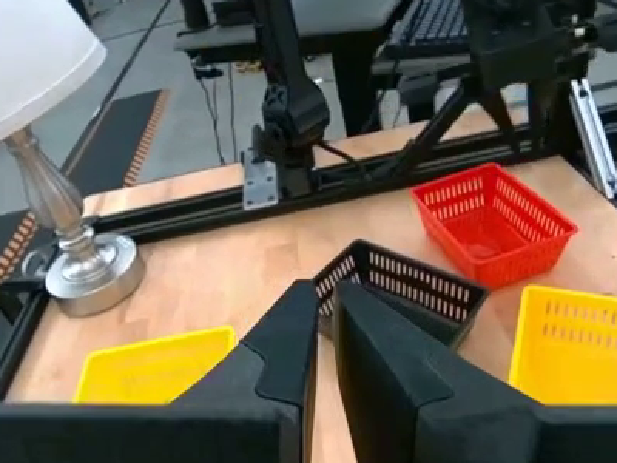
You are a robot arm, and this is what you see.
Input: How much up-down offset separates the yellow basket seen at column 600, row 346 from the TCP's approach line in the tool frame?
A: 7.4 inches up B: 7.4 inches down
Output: B
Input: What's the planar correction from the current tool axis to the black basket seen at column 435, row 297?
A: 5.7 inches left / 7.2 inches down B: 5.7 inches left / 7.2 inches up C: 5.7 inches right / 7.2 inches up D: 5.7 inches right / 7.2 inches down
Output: D
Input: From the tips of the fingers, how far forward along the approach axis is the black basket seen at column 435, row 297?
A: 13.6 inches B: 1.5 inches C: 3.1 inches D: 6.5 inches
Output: A
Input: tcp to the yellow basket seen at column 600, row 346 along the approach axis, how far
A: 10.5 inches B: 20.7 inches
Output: A
